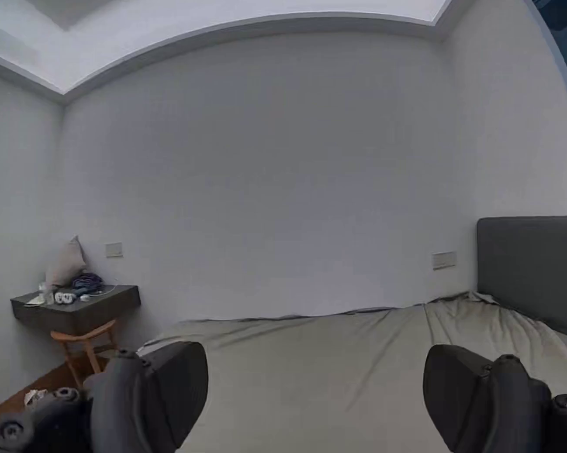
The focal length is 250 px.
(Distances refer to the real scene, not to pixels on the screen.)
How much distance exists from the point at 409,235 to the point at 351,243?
0.357 metres

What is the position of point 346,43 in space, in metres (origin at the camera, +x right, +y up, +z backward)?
(0.374, 1.229, -1.335)

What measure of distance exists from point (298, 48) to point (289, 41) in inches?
3.52

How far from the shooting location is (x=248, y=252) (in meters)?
1.424

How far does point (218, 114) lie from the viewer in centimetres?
143.0

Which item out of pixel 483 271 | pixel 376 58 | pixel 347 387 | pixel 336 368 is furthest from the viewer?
pixel 376 58

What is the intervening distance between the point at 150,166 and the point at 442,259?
1.963 meters

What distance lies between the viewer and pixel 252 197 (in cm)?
141.5

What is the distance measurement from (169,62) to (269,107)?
0.906 meters

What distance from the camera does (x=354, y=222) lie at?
1.360m

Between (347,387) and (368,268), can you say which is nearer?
(347,387)

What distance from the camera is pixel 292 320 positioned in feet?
4.453

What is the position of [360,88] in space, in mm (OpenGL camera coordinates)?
(449, 864, -1338)

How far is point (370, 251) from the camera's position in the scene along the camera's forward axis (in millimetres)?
1354

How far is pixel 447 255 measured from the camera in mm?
1302

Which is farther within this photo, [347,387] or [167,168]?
[167,168]

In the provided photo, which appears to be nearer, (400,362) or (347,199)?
(400,362)

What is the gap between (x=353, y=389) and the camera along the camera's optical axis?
26.63 inches

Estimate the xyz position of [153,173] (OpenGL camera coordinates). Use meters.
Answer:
(-0.859, 0.346, -1.480)

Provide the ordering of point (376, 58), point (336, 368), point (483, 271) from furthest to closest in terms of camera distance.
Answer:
point (376, 58), point (483, 271), point (336, 368)

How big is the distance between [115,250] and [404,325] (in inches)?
74.20

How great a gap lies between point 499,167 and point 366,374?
1321 mm

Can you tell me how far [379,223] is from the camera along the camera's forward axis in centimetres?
134.5
